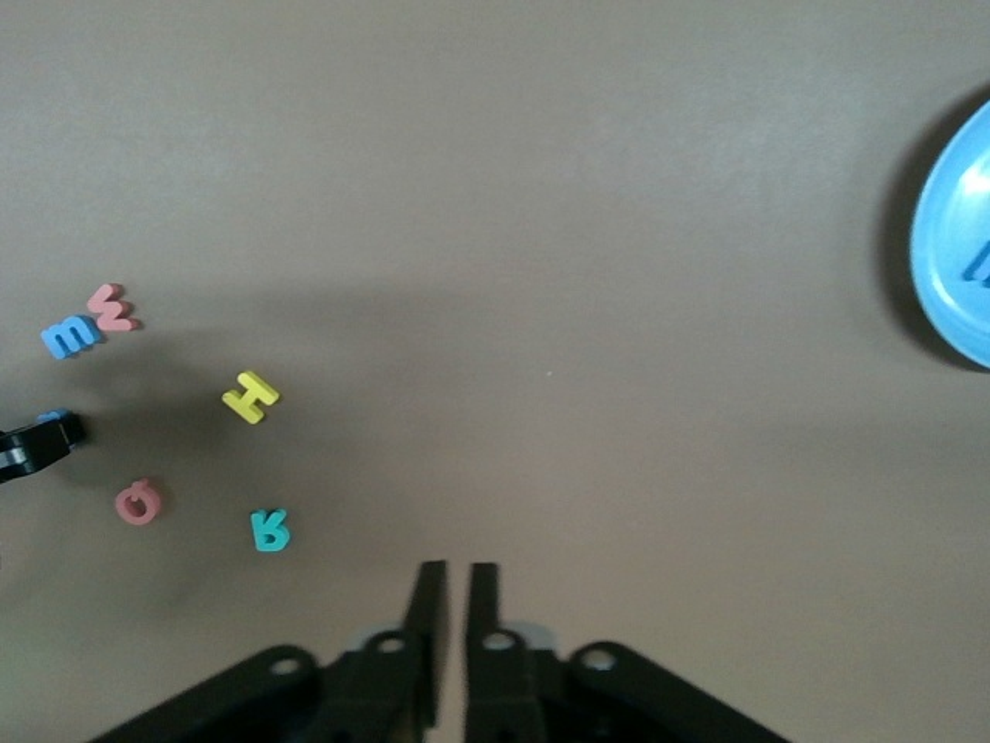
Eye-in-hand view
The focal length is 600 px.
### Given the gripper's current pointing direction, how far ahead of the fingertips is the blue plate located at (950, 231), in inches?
9.3

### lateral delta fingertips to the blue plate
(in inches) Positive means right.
12.1

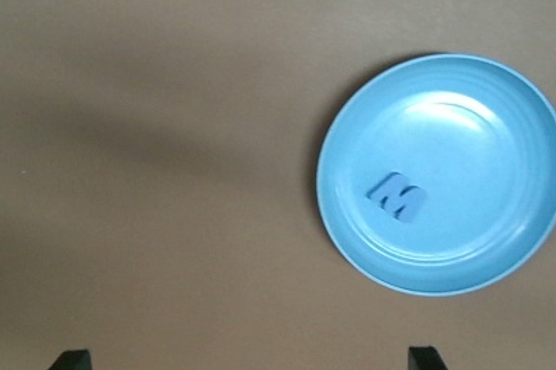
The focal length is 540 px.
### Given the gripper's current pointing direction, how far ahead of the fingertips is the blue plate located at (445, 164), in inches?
10.8

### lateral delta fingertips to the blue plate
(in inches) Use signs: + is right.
5.6

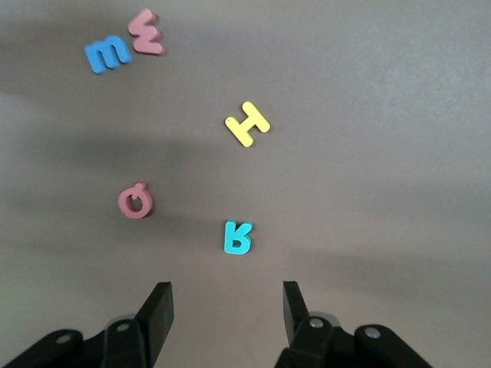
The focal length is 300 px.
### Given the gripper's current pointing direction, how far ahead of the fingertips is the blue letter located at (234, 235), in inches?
5.0

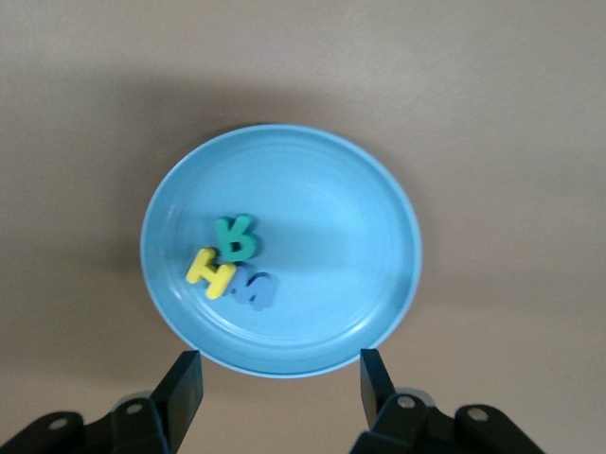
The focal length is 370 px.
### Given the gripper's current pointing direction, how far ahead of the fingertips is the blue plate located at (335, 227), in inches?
4.4

